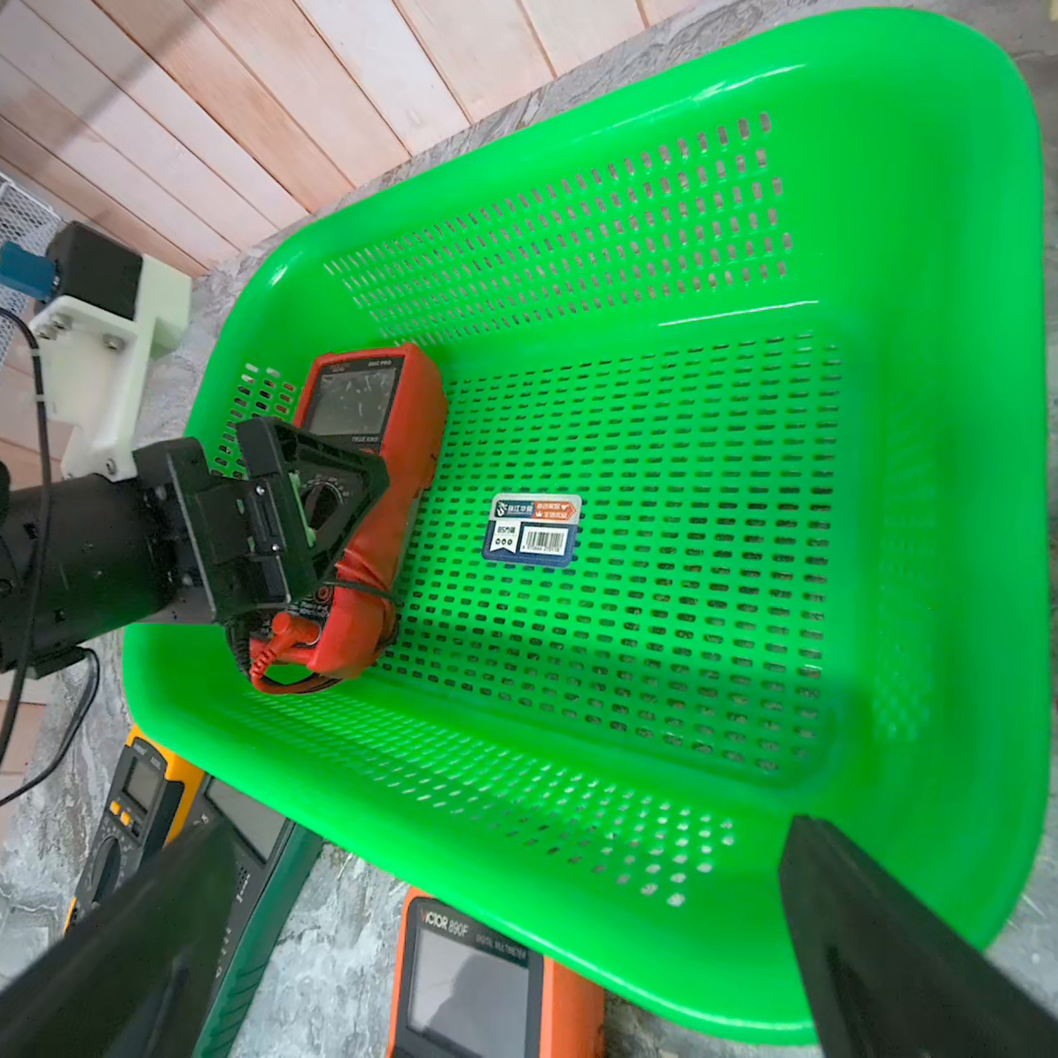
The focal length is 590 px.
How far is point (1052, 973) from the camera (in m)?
0.169
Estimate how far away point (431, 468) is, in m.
0.353
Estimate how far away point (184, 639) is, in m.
0.314
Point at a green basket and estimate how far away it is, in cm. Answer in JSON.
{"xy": [986, 382], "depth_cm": 13.5}
